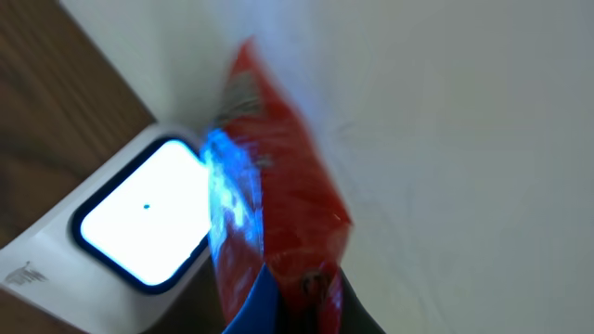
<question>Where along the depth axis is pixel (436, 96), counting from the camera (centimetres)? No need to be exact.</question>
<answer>18cm</answer>
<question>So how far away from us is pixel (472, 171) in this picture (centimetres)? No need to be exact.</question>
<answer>20cm</answer>
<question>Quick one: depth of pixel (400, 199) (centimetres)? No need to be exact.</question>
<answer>23cm</answer>
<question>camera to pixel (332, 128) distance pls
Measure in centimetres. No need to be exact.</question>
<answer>22cm</answer>
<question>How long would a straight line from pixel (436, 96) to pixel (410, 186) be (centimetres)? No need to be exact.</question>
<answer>7cm</answer>
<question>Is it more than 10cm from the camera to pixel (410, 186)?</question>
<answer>yes</answer>
